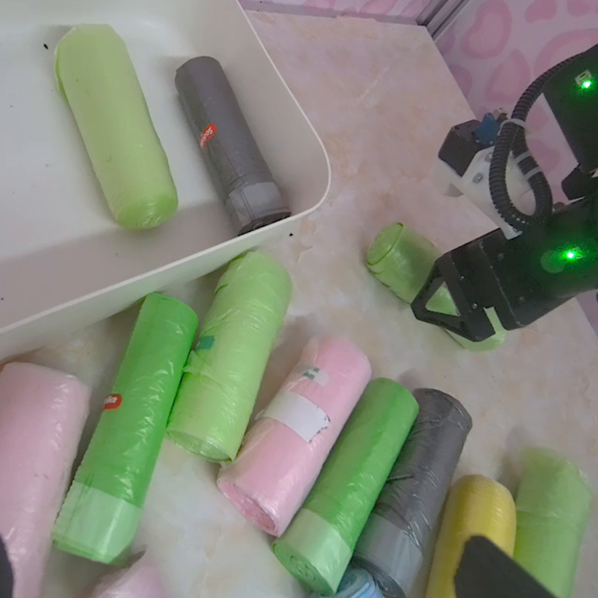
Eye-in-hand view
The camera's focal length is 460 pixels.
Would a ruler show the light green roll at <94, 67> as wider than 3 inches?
No

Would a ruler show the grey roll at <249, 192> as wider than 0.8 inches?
Yes

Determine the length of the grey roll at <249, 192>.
5.8 inches

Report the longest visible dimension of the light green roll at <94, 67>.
5.9 inches

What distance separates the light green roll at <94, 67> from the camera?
13.1 inches

